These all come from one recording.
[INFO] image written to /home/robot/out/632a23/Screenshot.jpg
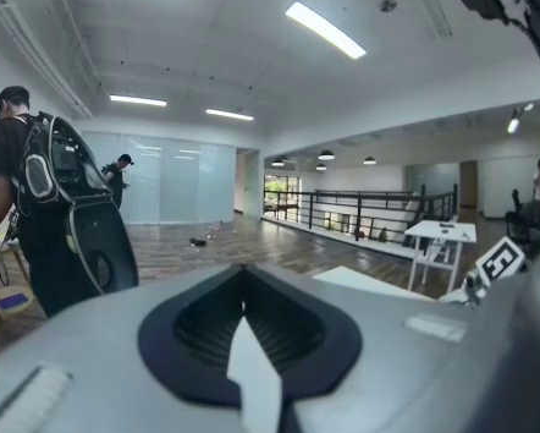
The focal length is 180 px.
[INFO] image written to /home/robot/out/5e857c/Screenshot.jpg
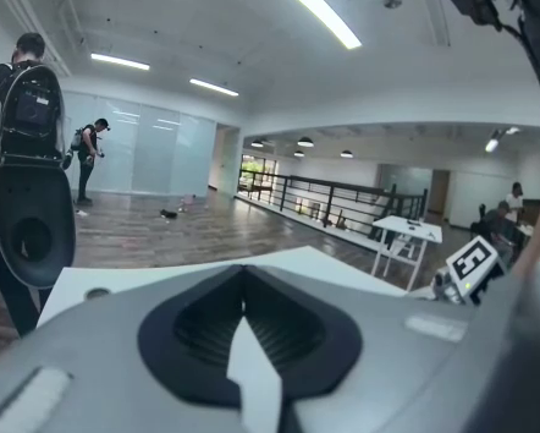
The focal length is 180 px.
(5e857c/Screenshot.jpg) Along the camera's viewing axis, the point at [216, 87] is 3.18 metres out.
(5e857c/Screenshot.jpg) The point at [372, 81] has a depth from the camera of 2.52 metres.
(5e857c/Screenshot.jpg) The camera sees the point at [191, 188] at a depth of 4.56 metres.
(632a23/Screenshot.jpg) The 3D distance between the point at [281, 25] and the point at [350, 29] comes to 1.07 metres.
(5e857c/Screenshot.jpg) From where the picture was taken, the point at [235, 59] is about 3.15 metres away.
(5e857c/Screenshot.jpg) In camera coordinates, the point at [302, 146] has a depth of 5.09 metres.
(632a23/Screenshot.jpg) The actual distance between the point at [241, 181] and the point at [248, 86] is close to 3.06 metres.
